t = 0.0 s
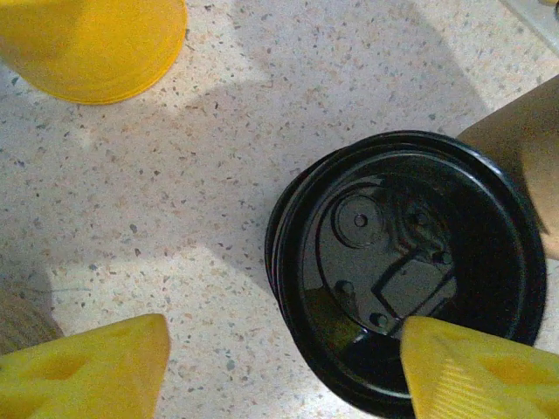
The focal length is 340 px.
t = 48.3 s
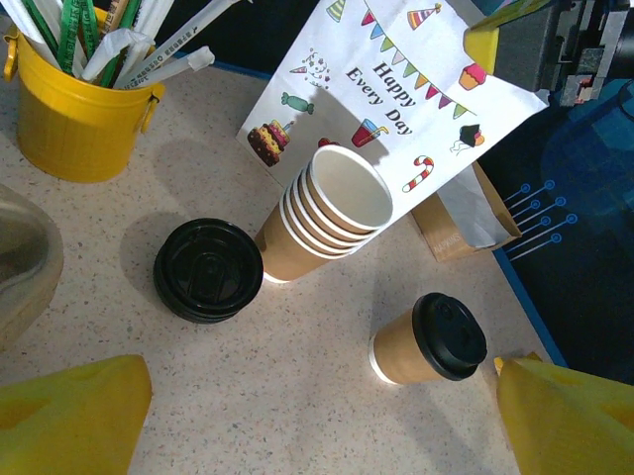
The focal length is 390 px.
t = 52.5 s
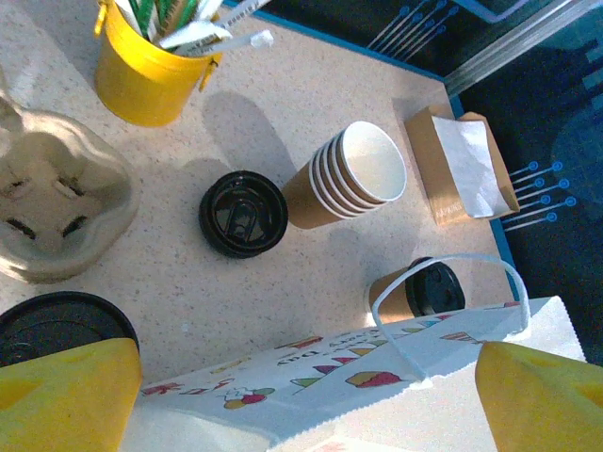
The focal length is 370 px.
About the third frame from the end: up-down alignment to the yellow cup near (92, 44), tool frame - 0.07m up
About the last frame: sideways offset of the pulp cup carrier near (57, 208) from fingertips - 0.19m left
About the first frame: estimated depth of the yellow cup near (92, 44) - 0.12m
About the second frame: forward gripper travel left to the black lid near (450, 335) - 0.22m
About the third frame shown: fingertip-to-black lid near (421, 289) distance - 0.35m
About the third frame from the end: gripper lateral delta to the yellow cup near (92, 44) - 0.07m left
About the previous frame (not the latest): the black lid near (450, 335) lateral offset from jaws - 0.12m right
